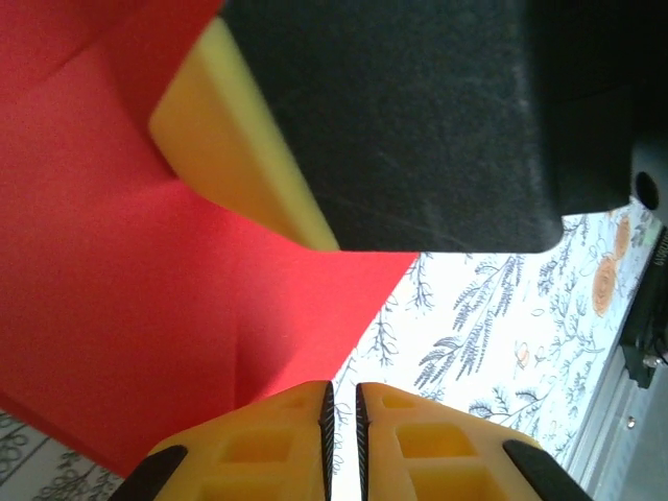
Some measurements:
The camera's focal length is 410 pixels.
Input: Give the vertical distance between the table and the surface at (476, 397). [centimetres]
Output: 0.0 centimetres
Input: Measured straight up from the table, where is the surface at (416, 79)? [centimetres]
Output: 5.6 centimetres
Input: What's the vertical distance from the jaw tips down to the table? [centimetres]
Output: 2.0 centimetres
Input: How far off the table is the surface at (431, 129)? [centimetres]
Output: 5.5 centimetres
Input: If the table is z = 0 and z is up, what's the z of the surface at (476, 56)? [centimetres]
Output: 6.1 centimetres
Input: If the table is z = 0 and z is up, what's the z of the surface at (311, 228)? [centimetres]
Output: 3.8 centimetres
